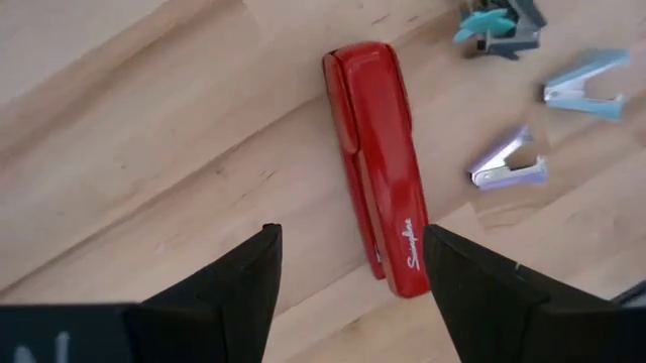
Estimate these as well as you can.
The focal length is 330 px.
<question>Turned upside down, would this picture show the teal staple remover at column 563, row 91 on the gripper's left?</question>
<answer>yes</answer>
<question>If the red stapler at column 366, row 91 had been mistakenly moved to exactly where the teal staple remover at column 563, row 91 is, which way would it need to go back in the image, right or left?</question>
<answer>left</answer>
